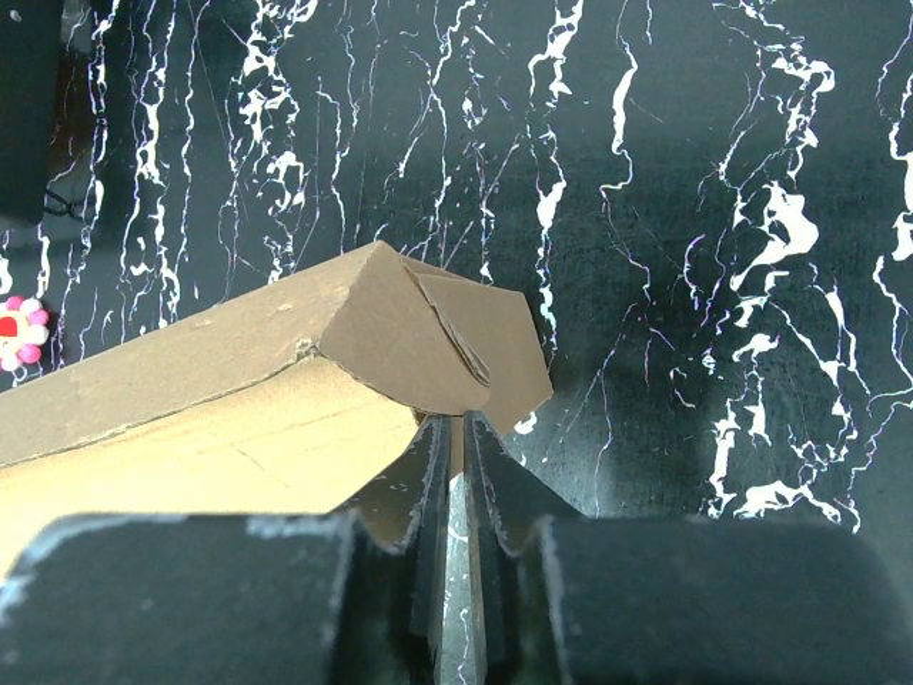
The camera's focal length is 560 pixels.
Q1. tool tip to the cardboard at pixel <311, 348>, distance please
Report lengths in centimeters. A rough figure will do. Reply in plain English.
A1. The fingertips are 5 cm from the cardboard at pixel <311, 348>.

